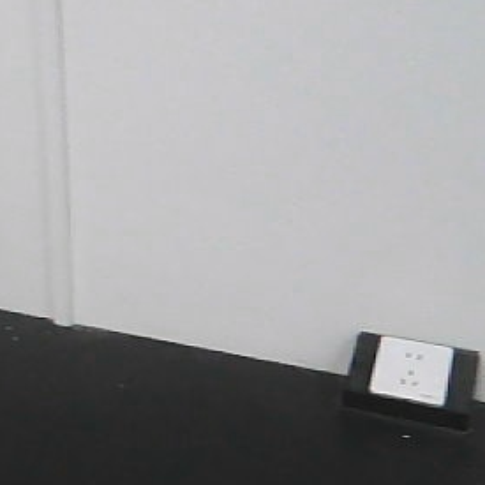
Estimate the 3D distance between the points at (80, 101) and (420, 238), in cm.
48.0
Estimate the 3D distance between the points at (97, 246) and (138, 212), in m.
0.085
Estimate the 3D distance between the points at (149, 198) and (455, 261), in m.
0.407
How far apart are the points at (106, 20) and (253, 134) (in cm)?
24.1
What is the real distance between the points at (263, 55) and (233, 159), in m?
0.131
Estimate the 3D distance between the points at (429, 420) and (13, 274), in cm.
64.1
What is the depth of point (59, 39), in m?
1.147
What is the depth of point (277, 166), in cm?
110.0
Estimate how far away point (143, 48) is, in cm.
110.5
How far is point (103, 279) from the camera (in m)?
1.270
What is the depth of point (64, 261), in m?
1.278
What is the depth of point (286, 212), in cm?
111.6
